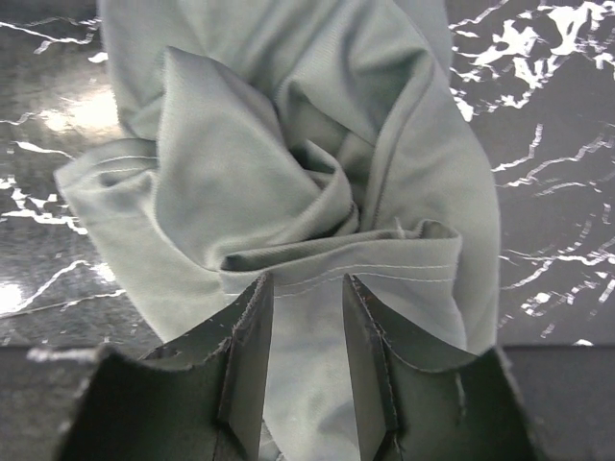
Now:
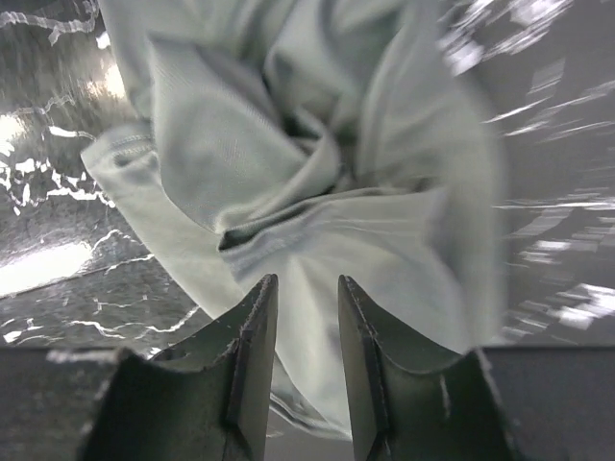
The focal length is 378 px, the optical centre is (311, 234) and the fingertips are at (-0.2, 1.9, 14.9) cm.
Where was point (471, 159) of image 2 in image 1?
[479, 207]
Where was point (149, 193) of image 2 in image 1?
[129, 221]
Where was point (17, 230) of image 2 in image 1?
out of view
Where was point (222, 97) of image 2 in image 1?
[237, 119]
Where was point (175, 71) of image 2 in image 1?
[191, 86]
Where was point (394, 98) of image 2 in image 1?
[407, 138]
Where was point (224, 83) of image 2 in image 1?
[241, 105]
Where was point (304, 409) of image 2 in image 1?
out of view
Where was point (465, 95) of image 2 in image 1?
[476, 141]
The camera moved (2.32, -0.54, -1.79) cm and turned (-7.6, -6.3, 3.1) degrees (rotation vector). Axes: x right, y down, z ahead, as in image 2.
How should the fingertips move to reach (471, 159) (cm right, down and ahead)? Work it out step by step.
Same point in image 1: (479, 207)
Lens distortion: small
Without the rotation = (479, 207) rotated by (7.6, 6.3, -3.1) degrees = (533, 142)
Disparity in x = 533 − 471 = 62 px
Pixels from centre = 533 − 311 = 222 px
Depth = (focal length × move right − pixels from centre × move ahead) / disparity = (378 × 2.32 − 222 × (-1.79)) / 62 = (876.96 − (-397.38)) / 62 = 1274.34 / 62 = 20.6 cm
Right of the camera = (x − centre x) × depth / focal length = (471 − 311) × 20.6 / 378 = 8.7 cm
Down from the camera = (y − centre y) × depth / focal length = (159 − 234) × 20.6 / 378 = -4.1 cm
Offset = (right, down, depth) − fingertips = (8.7, -4.1, 20.6) − (-0.2, 1.9, 14.9) = (8.9, -6.0, 5.7) cm
Between the fingers? no
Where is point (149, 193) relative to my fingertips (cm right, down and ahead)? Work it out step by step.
Same point in image 1: (129, 221)
Lens distortion: small
Without the rotation = (129, 221) rotated by (7.6, 6.3, -3.1) degrees = (174, 180)
Disparity in x = 174 − 149 = 25 px
Pixels from centre = 174 − 311 = -137 px
Depth = (focal length × move right − pixels from centre × move ahead) / disparity = (378 × 2.32 − (-137) × (-1.79)) / 25 = (876.96 − 245.23) / 25 = 631.73 / 25 = 25.3 cm
Right of the camera = (x − centre x) × depth / focal length = (149 − 311) × 25.3 / 378 = -10.8 cm
Down from the camera = (y − centre y) × depth / focal length = (193 − 234) × 25.3 / 378 = -2.7 cm
Offset = (right, down, depth) − fingertips = (-10.8, -2.7, 25.3) − (-0.2, 1.9, 14.9) = (-10.6, -4.6, 10.4) cm
Between the fingers? no
